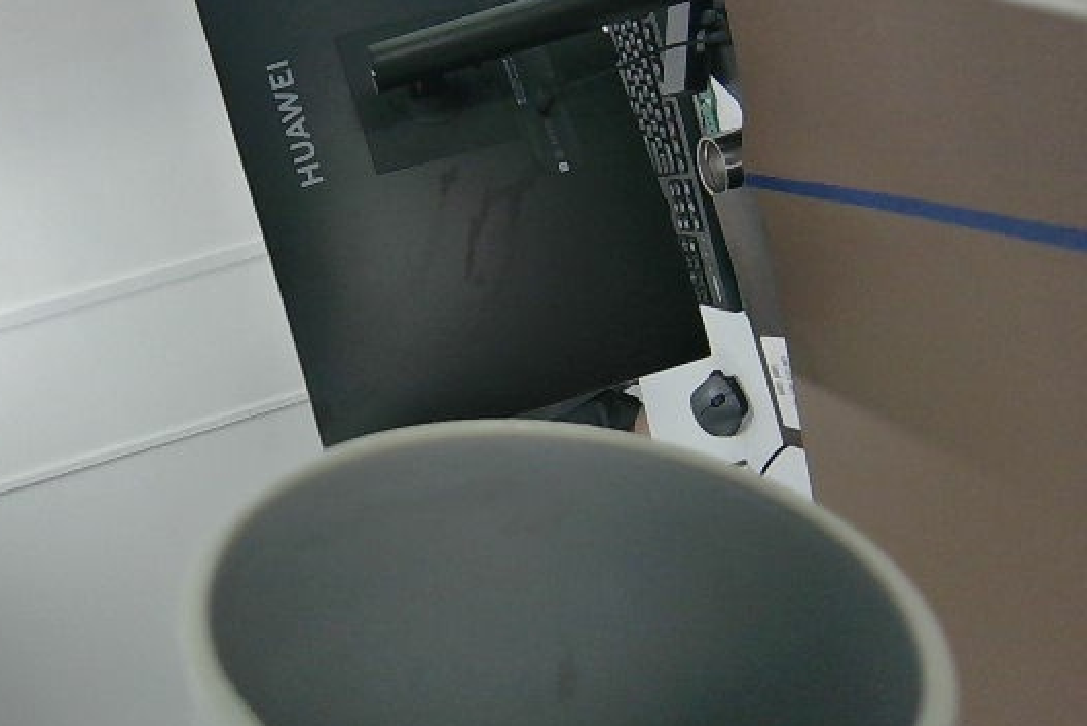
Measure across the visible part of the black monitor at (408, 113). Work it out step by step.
Physical size ≈ 31.1 cm
Edge pixels: (244, 162), (611, 55)
Size in the image = sqrt((611 - 244)^2 + (162 - 55)^2) = 382 px
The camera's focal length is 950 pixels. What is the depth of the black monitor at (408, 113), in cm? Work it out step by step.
Depth = focal length * physical size / size in the image = 950 * 31.1 / 382 = 77.3 cm
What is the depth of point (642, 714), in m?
0.150
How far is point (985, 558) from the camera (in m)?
0.536
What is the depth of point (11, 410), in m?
2.502
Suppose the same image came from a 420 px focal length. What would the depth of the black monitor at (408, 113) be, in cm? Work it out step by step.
Depth = focal length * physical size / size in the image = 420 * 31.1 / 382 = 34.2 cm
